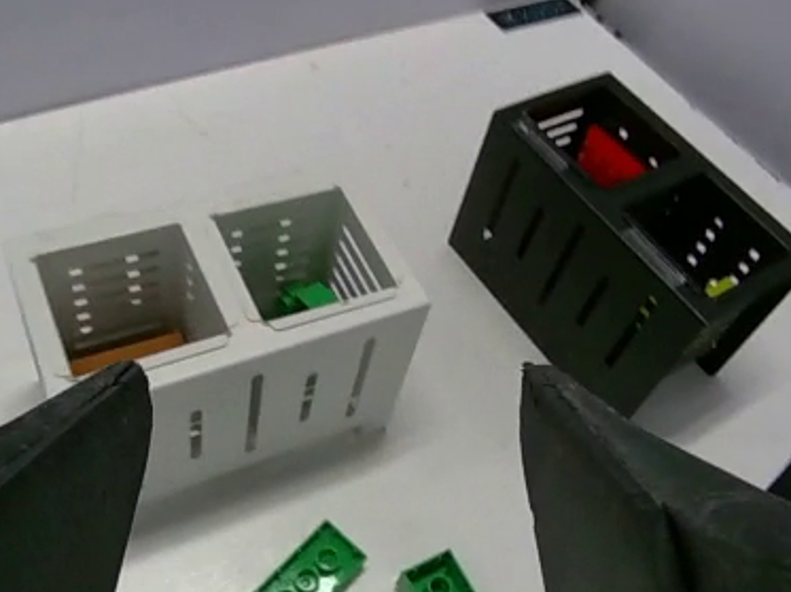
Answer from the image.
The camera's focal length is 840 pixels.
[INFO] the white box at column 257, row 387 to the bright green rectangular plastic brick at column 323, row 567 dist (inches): 4.5
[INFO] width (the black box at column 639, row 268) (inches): 6.4
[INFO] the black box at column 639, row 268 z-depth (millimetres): 474
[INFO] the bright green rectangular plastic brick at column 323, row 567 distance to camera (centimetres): 45.2
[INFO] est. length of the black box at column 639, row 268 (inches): 9.0
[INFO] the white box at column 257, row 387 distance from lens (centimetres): 41.0
